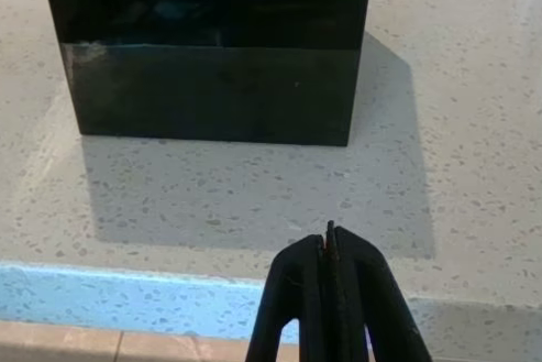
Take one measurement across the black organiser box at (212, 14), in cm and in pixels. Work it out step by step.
Physical size ≈ 12.0 cm
Endpoints: (53, 14), (365, 14)
Size in pixels = 365 − 53 = 312 px
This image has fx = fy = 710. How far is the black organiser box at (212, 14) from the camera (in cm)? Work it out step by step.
Distance from the camera = focal length × physical size / size in pixels = 710 × 12.0 / 312 = 27.3 cm
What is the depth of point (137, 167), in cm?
30.6
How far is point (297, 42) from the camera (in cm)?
27.4
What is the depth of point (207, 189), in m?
0.295
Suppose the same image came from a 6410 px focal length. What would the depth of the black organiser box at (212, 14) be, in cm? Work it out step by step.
Distance from the camera = focal length × physical size / size in pixels = 6410 × 12.0 / 312 = 246.5 cm
